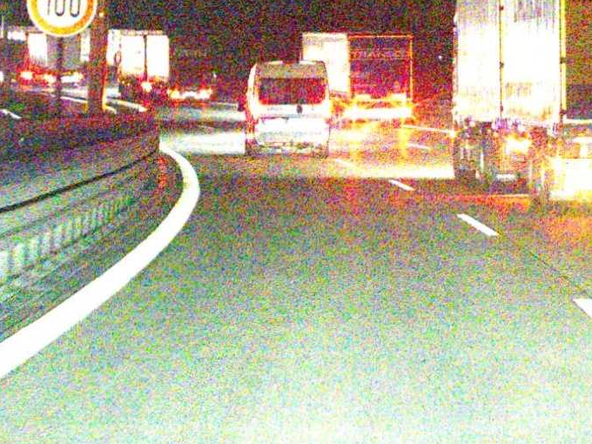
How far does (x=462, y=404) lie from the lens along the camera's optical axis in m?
15.3

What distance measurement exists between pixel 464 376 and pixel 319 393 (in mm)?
1147

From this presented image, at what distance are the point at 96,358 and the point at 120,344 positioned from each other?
860 mm

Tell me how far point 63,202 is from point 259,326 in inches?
231

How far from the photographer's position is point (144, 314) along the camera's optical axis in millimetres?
21867

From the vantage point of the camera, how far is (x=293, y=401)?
15.5 meters

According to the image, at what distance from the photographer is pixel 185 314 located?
21.9 meters

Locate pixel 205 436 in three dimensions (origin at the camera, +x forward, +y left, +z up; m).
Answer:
(13.90, 0.42, -0.99)

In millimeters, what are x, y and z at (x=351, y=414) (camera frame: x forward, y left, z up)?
(14779, -275, -949)

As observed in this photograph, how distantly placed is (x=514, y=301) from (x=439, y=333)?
317 cm

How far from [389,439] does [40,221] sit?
11623 mm

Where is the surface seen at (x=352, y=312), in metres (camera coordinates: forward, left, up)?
(21.91, -0.41, -0.67)

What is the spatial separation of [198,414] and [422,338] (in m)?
4.87

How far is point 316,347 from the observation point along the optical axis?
18777 millimetres

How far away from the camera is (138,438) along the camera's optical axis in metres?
13.9

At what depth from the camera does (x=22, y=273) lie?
84.4ft

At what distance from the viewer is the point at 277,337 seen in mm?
19669

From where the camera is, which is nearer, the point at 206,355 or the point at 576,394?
the point at 576,394

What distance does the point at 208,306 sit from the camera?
22.8 metres
